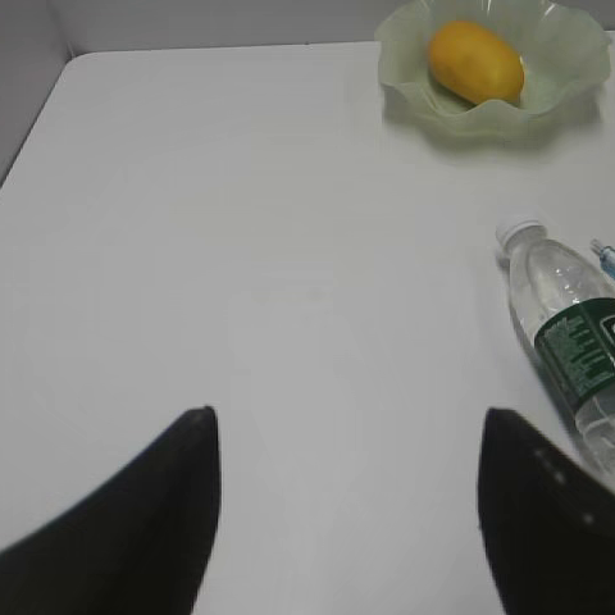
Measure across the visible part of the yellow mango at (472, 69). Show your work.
True size ≈ 6.1 cm
Edge pixels: (459, 95), (493, 33)
Size in the image = √((493 - 459)² + (95 - 33)²) = 71 px
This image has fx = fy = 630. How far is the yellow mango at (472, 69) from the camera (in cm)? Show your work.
Depth = focal length · true size / size in the image = 630 · 6.1 / 71 = 54.1 cm
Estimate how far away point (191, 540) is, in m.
0.10
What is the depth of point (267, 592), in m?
0.33
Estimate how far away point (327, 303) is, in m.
0.45
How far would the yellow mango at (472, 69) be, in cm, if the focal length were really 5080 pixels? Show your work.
Depth = focal length · true size / size in the image = 5080 · 6.1 / 71 = 436.5 cm
